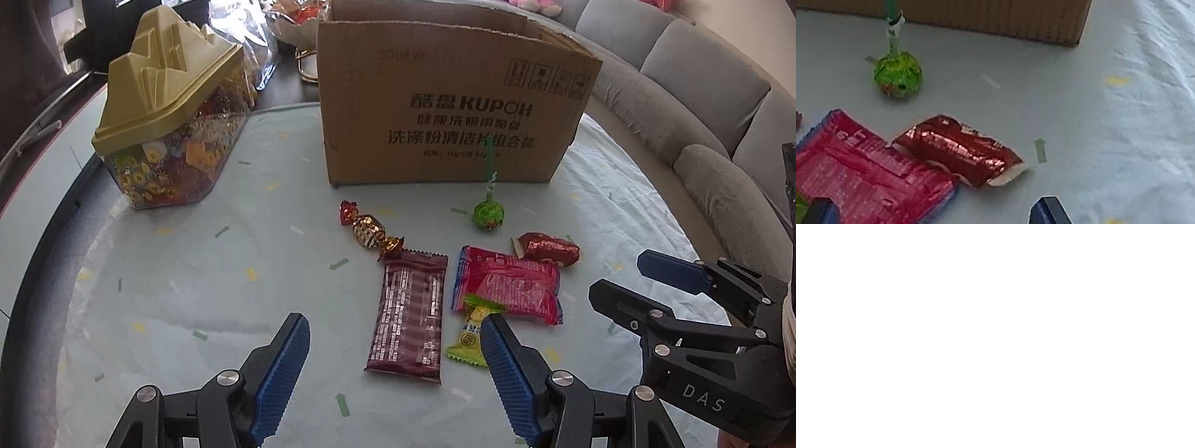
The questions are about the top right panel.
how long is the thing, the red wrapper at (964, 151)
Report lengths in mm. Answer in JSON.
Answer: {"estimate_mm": 52}
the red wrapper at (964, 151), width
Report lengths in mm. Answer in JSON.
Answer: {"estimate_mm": 24}
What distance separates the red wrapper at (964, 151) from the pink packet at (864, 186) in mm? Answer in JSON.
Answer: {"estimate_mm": 47}
